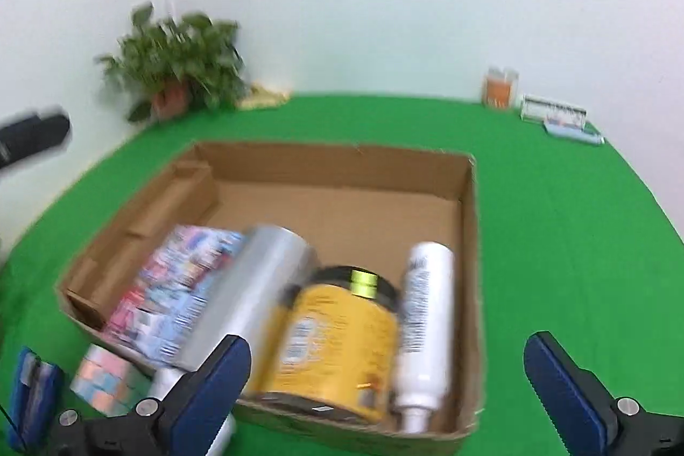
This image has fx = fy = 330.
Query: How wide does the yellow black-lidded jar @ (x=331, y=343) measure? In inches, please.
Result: 3.4 in
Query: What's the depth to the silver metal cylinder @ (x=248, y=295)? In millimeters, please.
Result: 279 mm.
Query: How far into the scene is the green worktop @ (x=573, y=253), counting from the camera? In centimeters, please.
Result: The green worktop @ (x=573, y=253) sits about 44.1 cm away.
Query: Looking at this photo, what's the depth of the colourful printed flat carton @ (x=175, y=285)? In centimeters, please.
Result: Depth: 32.9 cm.
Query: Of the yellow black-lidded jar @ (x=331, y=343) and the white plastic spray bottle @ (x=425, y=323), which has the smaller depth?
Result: It's the yellow black-lidded jar.
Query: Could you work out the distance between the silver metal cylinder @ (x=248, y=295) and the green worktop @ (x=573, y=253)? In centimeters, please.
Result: It's about 44.1 cm.
